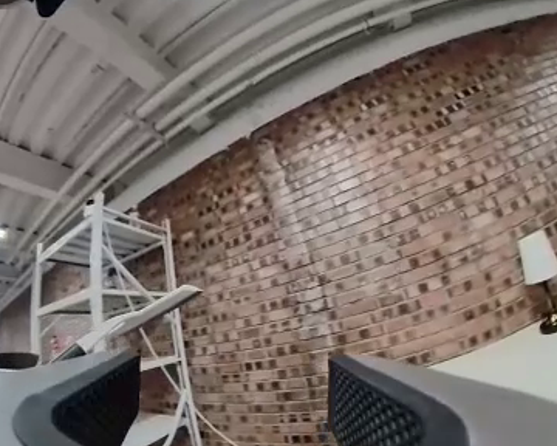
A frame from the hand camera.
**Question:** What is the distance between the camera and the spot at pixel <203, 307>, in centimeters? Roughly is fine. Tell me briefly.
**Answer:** The distance between the lens and the spot at pixel <203, 307> is 136cm.

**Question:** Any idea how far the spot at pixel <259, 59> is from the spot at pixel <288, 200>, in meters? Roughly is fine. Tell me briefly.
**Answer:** Straight-line distance, the spot at pixel <259, 59> to the spot at pixel <288, 200>: 0.89m.

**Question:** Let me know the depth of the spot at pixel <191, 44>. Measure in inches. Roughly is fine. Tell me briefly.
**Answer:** Along the camera's viewing axis, the spot at pixel <191, 44> is 55in out.

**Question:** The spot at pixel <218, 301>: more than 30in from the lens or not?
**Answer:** yes

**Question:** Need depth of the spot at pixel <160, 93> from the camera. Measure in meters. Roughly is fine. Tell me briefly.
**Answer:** From the lens, the spot at pixel <160, 93> is about 1.27m away.

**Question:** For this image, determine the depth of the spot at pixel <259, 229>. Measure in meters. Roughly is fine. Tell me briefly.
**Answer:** The camera sees the spot at pixel <259, 229> at a depth of 1.37m.

